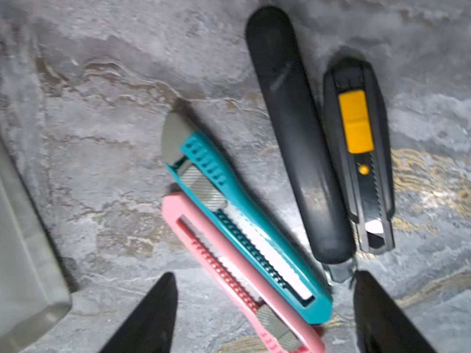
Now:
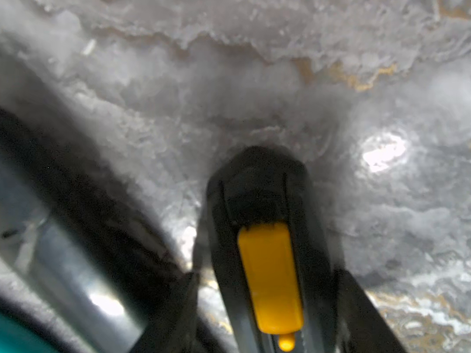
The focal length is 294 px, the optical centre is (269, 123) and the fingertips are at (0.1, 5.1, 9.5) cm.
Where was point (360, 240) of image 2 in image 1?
[425, 116]
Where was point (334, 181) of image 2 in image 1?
[412, 77]
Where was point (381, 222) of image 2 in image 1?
[438, 105]
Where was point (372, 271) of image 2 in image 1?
[430, 138]
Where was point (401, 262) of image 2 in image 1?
[448, 133]
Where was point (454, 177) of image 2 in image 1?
out of view
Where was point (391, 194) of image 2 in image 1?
[444, 88]
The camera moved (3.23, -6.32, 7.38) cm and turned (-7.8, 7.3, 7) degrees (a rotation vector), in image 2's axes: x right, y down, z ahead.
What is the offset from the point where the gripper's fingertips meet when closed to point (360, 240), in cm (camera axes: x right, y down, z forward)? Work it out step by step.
Same point in image 1: (425, 116)
Lens distortion: small
Corrected for the turn = (425, 116) rotated by (7.8, -7.3, -7) degrees = (378, 61)
Disparity in y = 61 - 240 = -179 px
Pixels from centre = 61 - 123 = -62 px
Depth = (focal length * move down - pixels from centre * move ahead) / disparity = (294 * (-6.32) - (-62) * 7.38) / (-179) = (-1858.08 - (-457.56)) / (-179) = -1400.52 / (-179) = 7.8 cm
Right of the camera ~ 2.4 cm
Down from the camera ~ 2.9 cm
From the fingertips = (right, down, depth) - fingertips = (2.4, 2.9, 7.8) - (0.1, 5.1, 9.5) = (2.3, -2.2, -1.7) cm
Is that point where the fingertips would close? no
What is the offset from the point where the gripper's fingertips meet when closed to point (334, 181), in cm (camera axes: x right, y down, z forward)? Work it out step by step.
Same point in image 1: (412, 77)
Lens distortion: small
Corrected for the turn = (412, 77) rotated by (7.8, -7.3, -7) degrees = (363, 24)
Disparity in y = 24 - 181 = -157 px
Pixels from centre = 24 - 123 = -99 px
Depth = (focal length * move down - pixels from centre * move ahead) / disparity = (294 * (-6.32) - (-99) * 7.38) / (-157) = (-1858.08 - (-730.62)) / (-157) = -1127.46 / (-157) = 7.2 cm
Right of the camera = (x - centre x) * depth / focal length = (334 - 269) * 7.2 / 294 = 1.6 cm
Down from the camera = (y - centre y) * depth / focal length = (181 - 123) * 7.2 / 294 = 1.4 cm
From the fingertips = (right, down, depth) - fingertips = (1.6, 1.4, 7.2) - (0.1, 5.1, 9.5) = (1.5, -3.7, -2.3) cm
Is that point where the fingertips would close? no
